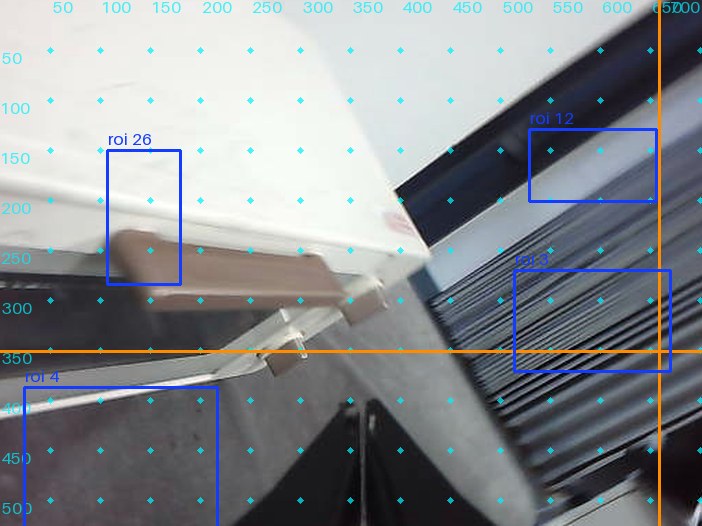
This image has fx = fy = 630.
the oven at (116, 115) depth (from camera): 21.5 cm.
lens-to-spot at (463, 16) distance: 117.5 cm.
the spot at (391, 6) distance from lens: 104.5 cm.
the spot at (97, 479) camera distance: 37.5 cm.
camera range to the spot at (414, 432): 76.3 cm.
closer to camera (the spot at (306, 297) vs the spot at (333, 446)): The spot at (333, 446).
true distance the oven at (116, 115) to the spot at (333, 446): 16.0 cm.
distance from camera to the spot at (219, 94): 29.5 cm.
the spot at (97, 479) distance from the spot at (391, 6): 89.4 cm.
